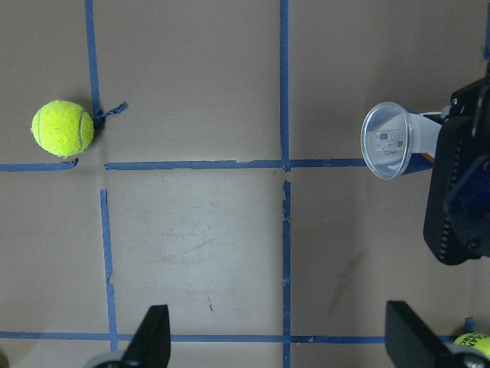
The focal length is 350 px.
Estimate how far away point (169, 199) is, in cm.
46.4
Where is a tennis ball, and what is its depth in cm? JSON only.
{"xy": [62, 129], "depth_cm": 40.2}
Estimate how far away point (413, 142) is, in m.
0.34
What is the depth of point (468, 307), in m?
0.46
